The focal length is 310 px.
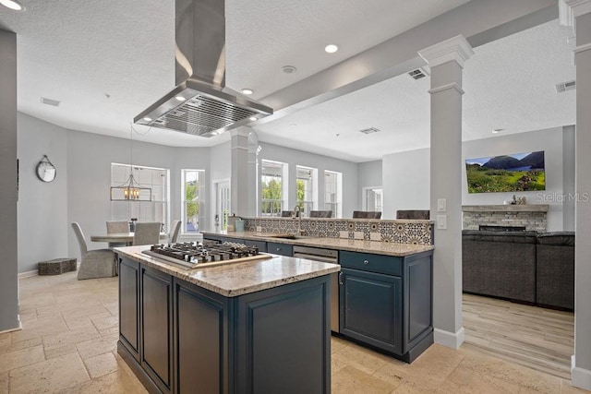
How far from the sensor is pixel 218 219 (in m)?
7.82

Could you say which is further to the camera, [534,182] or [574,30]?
[534,182]

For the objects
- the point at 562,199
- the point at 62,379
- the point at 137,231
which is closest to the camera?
the point at 62,379

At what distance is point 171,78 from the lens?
3885 mm

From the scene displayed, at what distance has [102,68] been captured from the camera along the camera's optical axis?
11.9ft

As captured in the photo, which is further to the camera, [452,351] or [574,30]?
[452,351]

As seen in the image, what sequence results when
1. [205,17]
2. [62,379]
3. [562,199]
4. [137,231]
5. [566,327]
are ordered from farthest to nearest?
[562,199], [137,231], [566,327], [62,379], [205,17]

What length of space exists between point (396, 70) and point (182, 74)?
212 centimetres

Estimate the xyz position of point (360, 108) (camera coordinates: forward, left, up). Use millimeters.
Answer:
(5070, -1069, 1456)

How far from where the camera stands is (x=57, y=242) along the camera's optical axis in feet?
19.7

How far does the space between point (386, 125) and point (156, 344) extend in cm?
540

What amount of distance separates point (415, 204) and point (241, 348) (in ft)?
26.6

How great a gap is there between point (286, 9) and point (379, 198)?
8.84 metres

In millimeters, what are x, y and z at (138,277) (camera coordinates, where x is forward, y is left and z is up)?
(2146, 1088, -558)

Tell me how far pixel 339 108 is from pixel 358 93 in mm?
661

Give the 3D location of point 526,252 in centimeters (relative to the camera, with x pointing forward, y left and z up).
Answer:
(370, -277, -66)

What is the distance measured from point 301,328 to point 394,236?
1.72m

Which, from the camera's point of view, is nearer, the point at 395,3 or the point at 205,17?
the point at 205,17

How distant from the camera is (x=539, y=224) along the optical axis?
6.47 metres

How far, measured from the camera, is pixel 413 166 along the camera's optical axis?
8641 mm

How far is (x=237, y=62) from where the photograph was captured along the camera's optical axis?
3486mm

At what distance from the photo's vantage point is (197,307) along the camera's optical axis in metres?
1.52

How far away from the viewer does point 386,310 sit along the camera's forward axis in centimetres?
243
